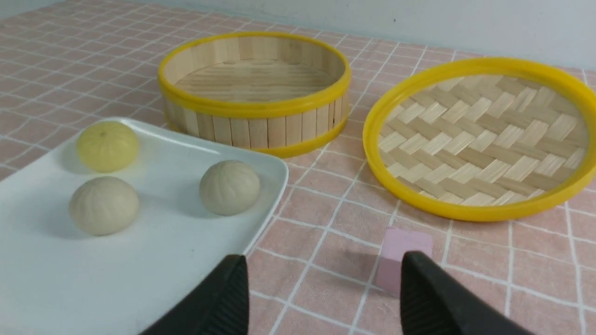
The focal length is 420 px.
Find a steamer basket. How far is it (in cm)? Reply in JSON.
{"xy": [255, 84], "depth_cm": 54.0}
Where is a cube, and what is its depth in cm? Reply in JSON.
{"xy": [402, 241], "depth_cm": 30.5}
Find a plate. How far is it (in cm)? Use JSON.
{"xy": [87, 285], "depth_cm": 30.5}
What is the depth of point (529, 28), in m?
0.665
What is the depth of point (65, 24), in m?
0.815
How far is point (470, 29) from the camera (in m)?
0.700
